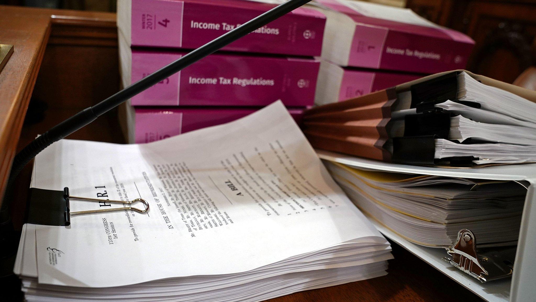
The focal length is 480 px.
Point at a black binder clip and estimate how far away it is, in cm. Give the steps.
Location: (60, 209)
Opposite edges: (29, 208), (148, 206)
Size in the image = sqrt((148 - 29)^2 + (208 - 206)^2) = 119 px
Physical size ≈ 9.2 cm
Distance from the camera = focal length * physical size / size in the image = 480 * 9.2 / 119 = 37.1 cm
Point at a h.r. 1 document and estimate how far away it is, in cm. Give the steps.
Location: (192, 203)
Opposite edges: (37, 228), (340, 190)
Size in the image = sqrt((340 - 37)^2 + (228 - 190)^2) = 305 px
Physical size ≈ 26.9 cm
Distance from the camera = focal length * physical size / size in the image = 480 * 26.9 / 305 = 42.3 cm
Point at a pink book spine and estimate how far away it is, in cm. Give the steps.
Location: (227, 80)
Opposite edges: (130, 78), (316, 81)
Size in the image = sqrt((316 - 130)^2 + (81 - 78)^2) = 186 px
Physical size ≈ 21.0 cm
Distance from the camera = focal length * physical size / size in the image = 480 * 21.0 / 186 = 54.2 cm
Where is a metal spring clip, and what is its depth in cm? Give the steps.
Location: (481, 259)
Opposite edges: (446, 249), (512, 269)
Size in the image = sqrt((512 - 446)^2 + (269 - 249)^2) = 69 px
Physical size ≈ 5.3 cm
Distance from the camera = focal length * physical size / size in the image = 480 * 5.3 / 69 = 36.9 cm
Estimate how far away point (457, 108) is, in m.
0.395
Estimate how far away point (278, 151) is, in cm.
53.0
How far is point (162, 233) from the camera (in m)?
0.375
